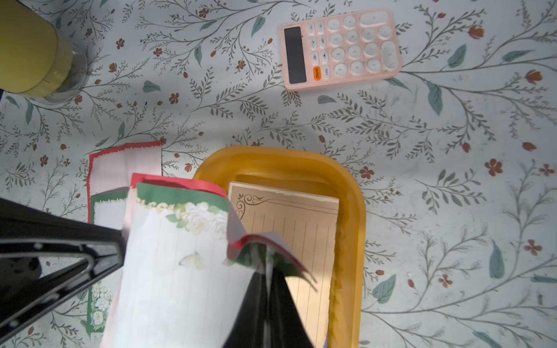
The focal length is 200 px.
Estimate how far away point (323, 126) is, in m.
0.250
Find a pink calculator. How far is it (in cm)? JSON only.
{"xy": [343, 48], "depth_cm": 24.5}
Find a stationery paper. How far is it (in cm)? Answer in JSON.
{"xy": [296, 214], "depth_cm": 22.5}
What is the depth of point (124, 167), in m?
0.282
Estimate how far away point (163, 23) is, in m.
0.310
